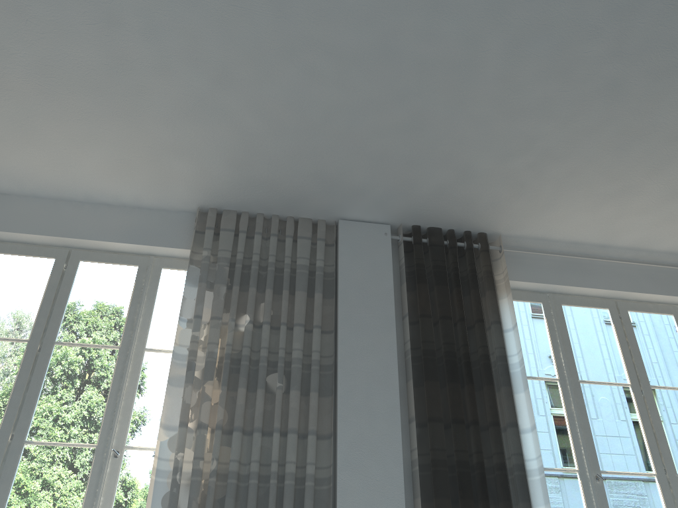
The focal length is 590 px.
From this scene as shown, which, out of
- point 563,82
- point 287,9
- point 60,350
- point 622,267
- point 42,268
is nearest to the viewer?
point 287,9

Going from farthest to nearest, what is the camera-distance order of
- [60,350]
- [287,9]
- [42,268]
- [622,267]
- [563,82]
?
1. [622,267]
2. [42,268]
3. [60,350]
4. [563,82]
5. [287,9]

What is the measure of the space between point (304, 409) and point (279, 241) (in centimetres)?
122

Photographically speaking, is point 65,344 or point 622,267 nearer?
point 65,344

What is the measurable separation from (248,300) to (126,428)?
103cm

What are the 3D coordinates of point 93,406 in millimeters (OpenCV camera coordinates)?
(-1426, 844, 3414)

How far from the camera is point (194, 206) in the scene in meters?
4.10

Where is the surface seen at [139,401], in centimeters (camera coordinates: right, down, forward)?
(-118, 83, 347)

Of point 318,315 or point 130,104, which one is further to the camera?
point 318,315

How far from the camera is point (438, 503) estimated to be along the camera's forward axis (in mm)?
3199

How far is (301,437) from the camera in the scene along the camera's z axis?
3368 mm

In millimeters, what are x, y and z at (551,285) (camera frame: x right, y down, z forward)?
(1570, 178, 4343)

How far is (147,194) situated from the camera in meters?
3.99

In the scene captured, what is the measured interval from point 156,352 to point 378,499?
5.25 feet

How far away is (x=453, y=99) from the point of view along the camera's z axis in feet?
10.8

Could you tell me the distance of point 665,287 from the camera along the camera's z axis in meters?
4.49

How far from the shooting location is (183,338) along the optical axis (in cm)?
358

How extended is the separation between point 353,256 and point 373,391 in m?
0.97

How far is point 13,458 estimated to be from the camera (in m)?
3.19

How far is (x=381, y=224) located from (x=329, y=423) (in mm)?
1490

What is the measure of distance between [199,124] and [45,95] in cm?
85

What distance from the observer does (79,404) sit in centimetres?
341
